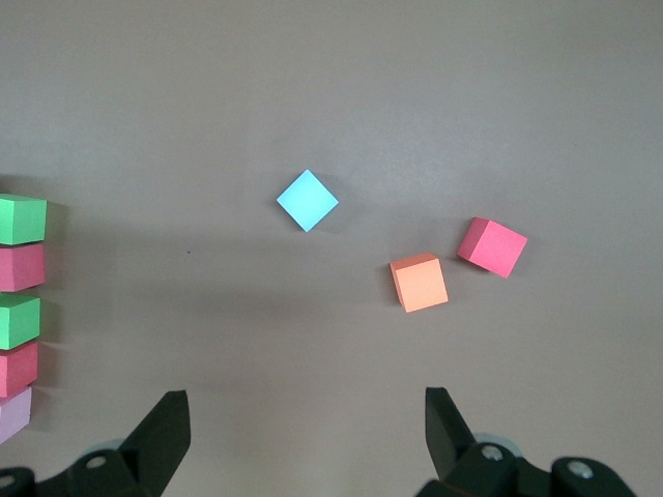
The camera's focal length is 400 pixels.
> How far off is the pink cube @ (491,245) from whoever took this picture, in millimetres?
Looks like 543 millimetres.
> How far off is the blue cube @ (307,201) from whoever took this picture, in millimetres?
Looks like 532 millimetres.
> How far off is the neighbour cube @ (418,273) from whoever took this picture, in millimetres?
Looks like 544 millimetres.
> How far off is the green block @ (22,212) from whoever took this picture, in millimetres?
Looks like 542 millimetres.
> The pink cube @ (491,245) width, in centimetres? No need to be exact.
That'd be about 8 centimetres.
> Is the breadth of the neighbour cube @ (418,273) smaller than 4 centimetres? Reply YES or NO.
NO
